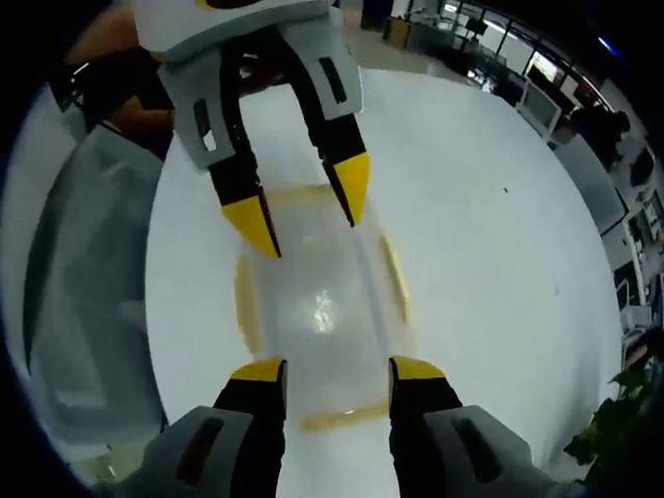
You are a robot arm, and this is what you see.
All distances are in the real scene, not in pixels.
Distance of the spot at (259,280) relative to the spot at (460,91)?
79.2 centimetres

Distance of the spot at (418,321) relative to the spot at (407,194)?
16.2 centimetres

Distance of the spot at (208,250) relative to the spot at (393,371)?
23.0 centimetres

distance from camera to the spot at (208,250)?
22.7 centimetres

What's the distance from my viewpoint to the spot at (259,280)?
21.8 centimetres

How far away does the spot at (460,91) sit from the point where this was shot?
48.6 centimetres

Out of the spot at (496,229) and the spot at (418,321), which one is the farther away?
The spot at (496,229)

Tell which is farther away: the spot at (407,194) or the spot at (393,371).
The spot at (407,194)

